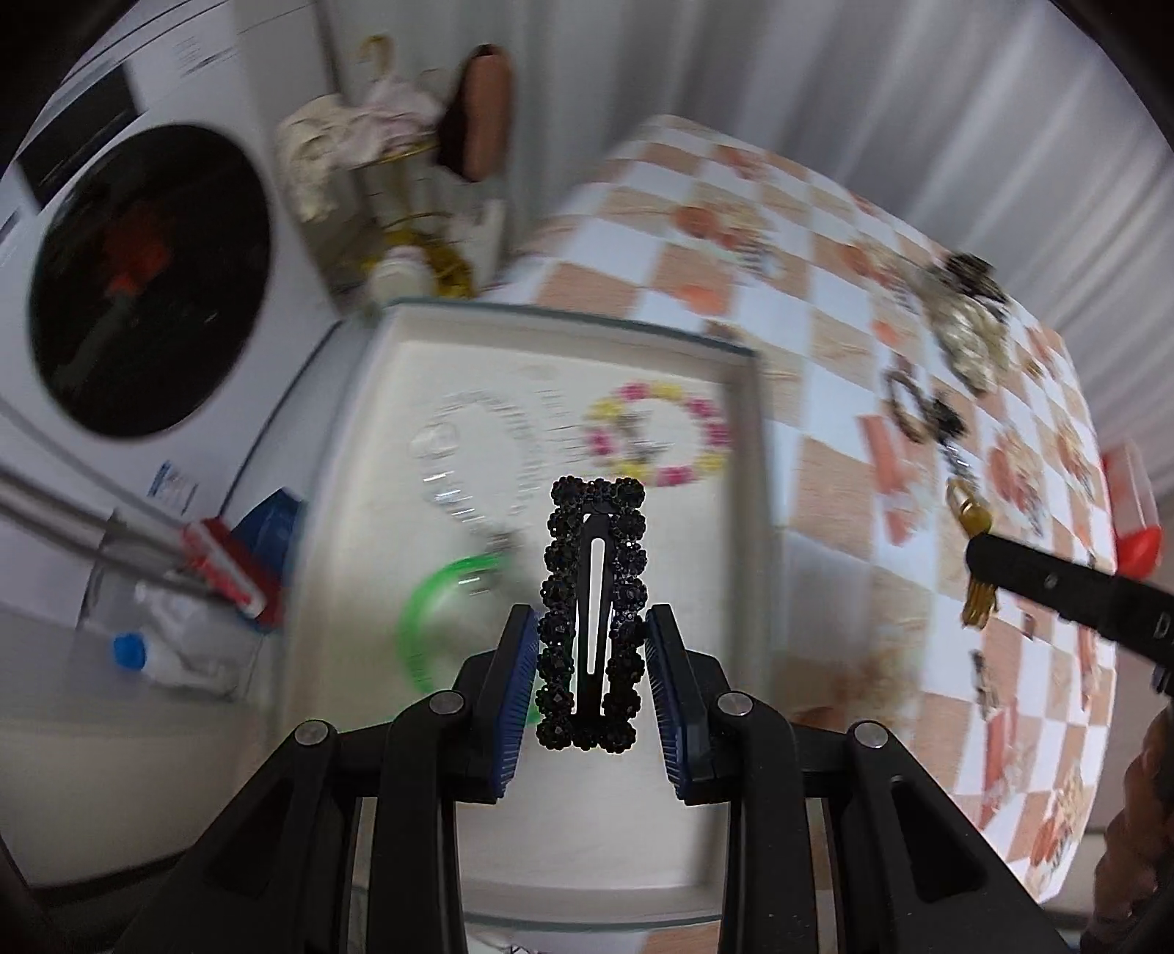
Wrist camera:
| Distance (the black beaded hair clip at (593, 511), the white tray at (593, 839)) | 16.0 centimeters. |
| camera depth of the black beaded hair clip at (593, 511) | 13.3 centimeters. |
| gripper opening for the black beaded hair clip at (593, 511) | 2.6 centimeters. |
